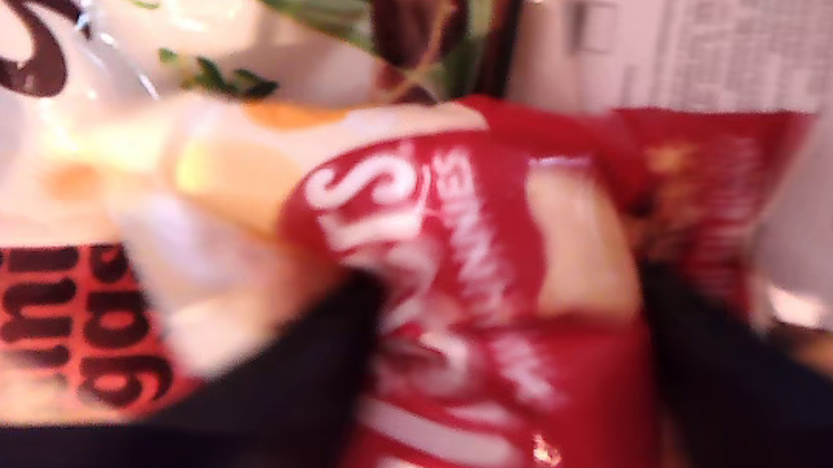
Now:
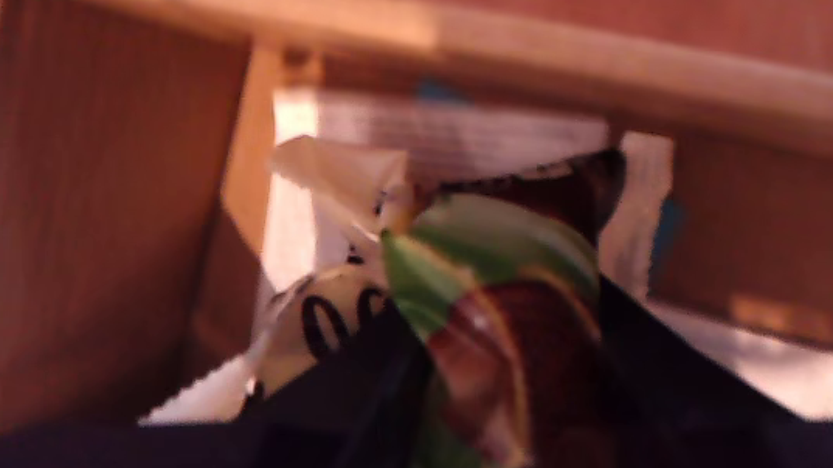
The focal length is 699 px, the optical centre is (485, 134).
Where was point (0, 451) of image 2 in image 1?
on the gripper
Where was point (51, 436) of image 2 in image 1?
on the gripper
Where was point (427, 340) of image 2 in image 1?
on the gripper
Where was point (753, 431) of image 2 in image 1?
on the gripper
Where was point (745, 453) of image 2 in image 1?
on the gripper
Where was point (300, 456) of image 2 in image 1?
on the gripper
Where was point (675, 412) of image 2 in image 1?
on the gripper
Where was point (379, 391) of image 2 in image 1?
on the gripper
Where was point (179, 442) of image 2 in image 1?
on the gripper
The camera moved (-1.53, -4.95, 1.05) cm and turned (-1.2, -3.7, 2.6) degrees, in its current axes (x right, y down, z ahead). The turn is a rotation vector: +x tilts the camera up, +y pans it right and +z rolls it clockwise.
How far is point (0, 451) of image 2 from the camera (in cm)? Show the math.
Match in image 1: it moves with the camera, so can't triangulate
Depth ≈ 5.6 cm
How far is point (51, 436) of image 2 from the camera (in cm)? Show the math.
Match in image 1: it moves with the camera, so can't triangulate
Depth ≈ 5.8 cm
